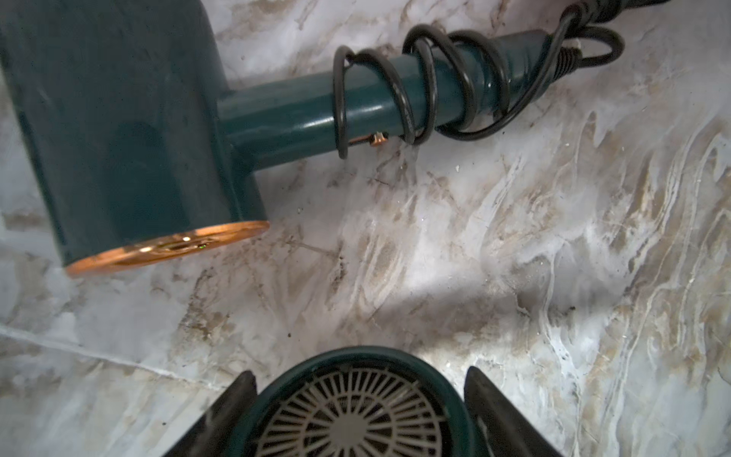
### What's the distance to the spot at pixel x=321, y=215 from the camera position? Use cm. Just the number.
16.0

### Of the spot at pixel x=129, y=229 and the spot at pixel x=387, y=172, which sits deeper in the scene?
spot at pixel x=387, y=172

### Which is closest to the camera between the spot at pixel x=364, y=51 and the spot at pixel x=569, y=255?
spot at pixel x=364, y=51

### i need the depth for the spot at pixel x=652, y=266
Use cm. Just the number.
18.2

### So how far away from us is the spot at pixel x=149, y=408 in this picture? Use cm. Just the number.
15.8

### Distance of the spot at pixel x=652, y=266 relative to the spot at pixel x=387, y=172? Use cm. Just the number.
20.0

